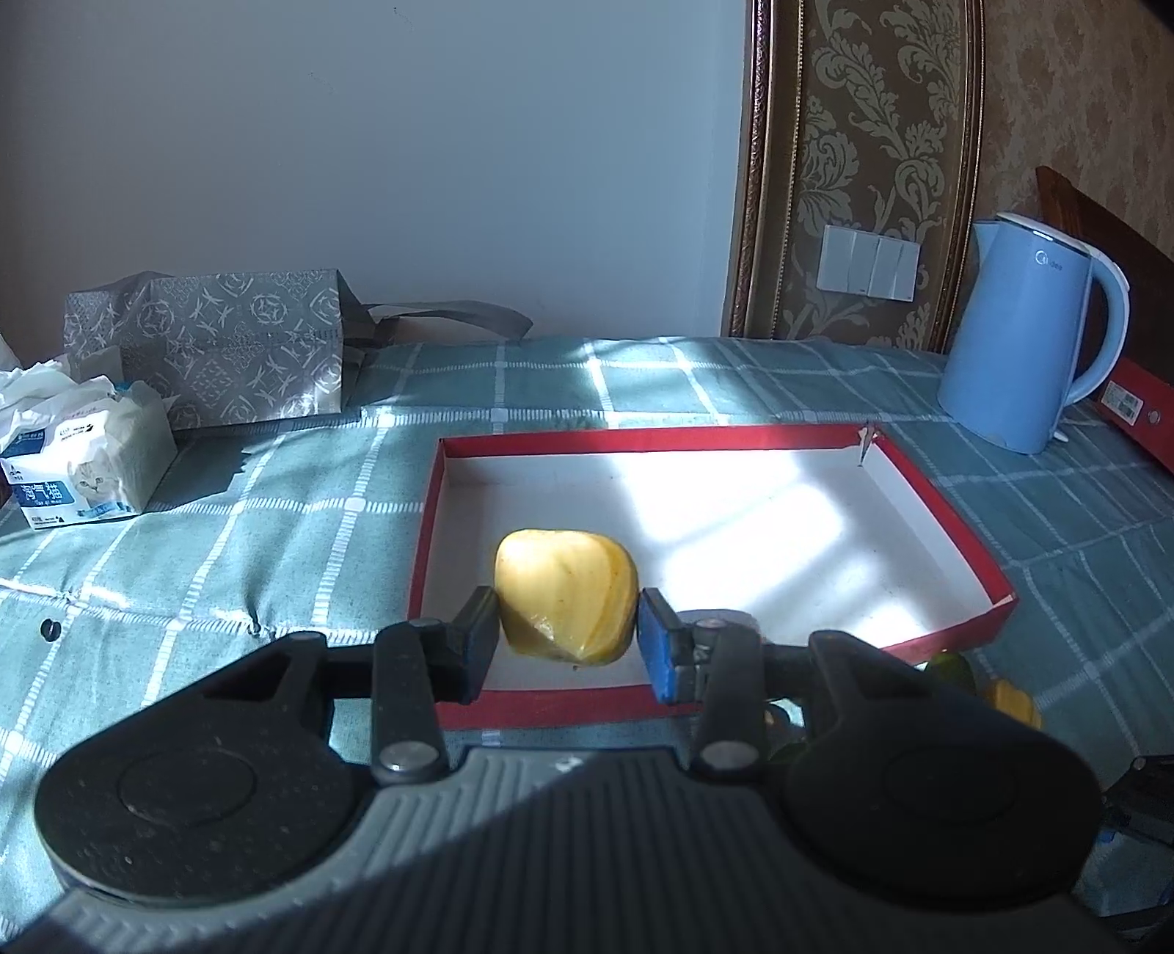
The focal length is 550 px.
Where would the blue kettle be in the camera's coordinate system (x right, y down, z forward)? Give x, y, z in millimetres.
438, -80, 410
I need the 3D location of the yellow fruit chunk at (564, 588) in the camera's coordinate frame (x right, y down, z forward). What is it in millimetres?
-1, 30, 131
